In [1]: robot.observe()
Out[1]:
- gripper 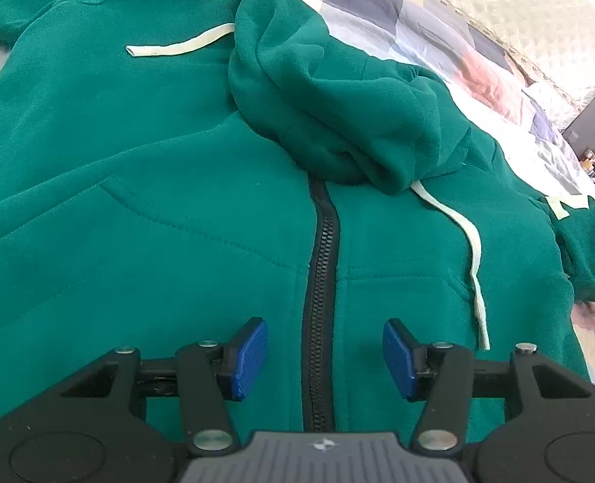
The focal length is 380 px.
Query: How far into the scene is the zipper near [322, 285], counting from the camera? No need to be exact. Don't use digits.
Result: One hundred eighty-three millimetres.
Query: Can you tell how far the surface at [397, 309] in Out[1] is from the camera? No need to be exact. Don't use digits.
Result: One hundred eighty-nine millimetres.
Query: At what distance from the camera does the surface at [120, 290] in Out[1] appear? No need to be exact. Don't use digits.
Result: One hundred forty millimetres.
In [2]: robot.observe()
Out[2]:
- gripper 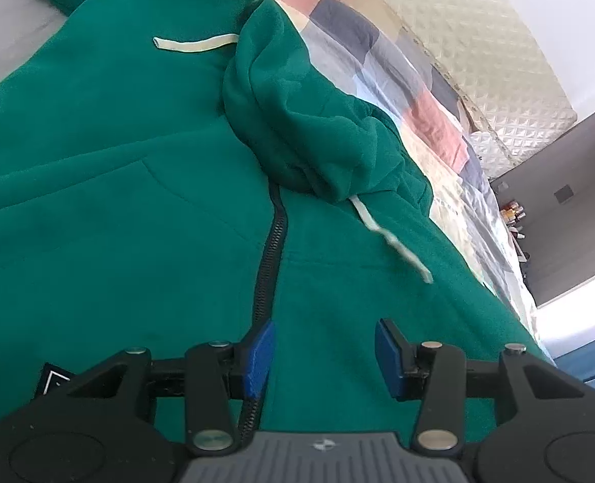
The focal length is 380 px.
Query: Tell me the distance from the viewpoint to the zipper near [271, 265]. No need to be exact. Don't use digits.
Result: Two hundred eighty-one millimetres.
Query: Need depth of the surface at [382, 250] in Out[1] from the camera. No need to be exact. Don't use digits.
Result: Two hundred seventeen millimetres.
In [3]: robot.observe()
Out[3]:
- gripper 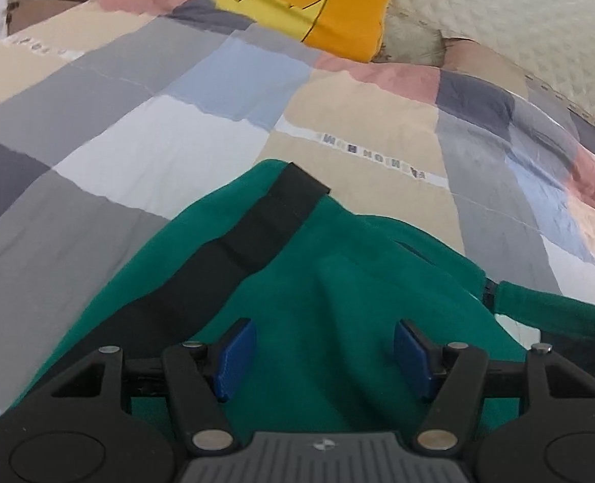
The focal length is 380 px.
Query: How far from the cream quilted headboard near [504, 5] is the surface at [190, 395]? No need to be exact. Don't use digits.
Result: One thousand one hundred eight millimetres.
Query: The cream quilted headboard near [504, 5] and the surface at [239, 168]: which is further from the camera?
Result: The cream quilted headboard near [504, 5].
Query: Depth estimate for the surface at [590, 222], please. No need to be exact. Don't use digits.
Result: Five hundred ninety-six millimetres.
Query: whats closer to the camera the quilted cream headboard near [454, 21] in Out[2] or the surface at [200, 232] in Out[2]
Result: The surface at [200, 232] in Out[2].
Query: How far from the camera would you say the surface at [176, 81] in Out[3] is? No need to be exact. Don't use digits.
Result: Four hundred fifty-four millimetres.
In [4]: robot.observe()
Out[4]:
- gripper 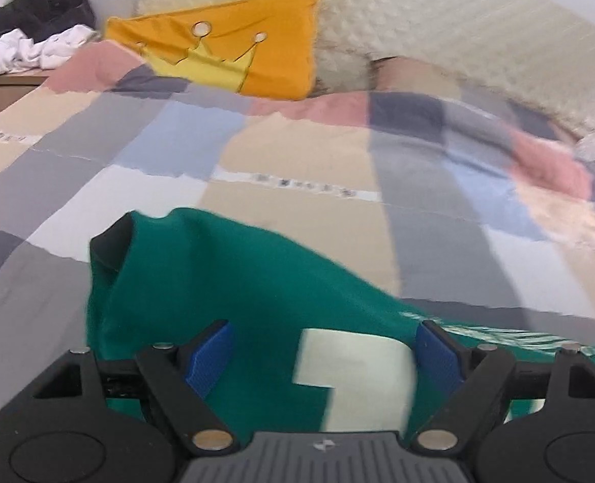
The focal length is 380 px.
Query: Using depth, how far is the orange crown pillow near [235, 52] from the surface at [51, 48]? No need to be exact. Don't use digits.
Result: Five hundred ninety-two millimetres.
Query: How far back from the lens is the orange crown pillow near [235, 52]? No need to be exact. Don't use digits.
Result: Eight hundred forty-two millimetres.
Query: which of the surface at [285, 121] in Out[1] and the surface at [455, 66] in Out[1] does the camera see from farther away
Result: The surface at [455, 66] in Out[1].
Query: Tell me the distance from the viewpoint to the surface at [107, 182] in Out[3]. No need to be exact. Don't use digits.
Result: Two hundred ninety-four millimetres.
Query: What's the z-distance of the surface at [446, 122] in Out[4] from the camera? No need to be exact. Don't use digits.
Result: Seven hundred twenty-seven millimetres.
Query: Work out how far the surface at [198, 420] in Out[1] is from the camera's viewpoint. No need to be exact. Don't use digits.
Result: Sixty-eight millimetres.
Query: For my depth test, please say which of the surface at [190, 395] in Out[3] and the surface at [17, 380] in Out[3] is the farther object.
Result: The surface at [17, 380] in Out[3].
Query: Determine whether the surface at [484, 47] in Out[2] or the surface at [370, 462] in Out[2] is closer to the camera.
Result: The surface at [370, 462] in Out[2].
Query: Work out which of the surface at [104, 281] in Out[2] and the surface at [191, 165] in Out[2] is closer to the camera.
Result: The surface at [104, 281] in Out[2].
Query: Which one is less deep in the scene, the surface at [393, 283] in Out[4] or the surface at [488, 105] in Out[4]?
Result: The surface at [393, 283] in Out[4].
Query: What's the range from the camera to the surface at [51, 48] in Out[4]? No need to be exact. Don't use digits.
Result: Eight hundred thirty-nine millimetres.
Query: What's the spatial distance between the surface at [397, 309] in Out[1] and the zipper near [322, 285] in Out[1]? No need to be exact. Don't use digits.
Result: Forty-two millimetres.
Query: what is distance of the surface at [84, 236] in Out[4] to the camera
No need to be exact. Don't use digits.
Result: Three hundred fifty-six millimetres.
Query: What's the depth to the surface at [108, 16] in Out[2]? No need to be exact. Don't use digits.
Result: Two hundred fifty-eight millimetres.
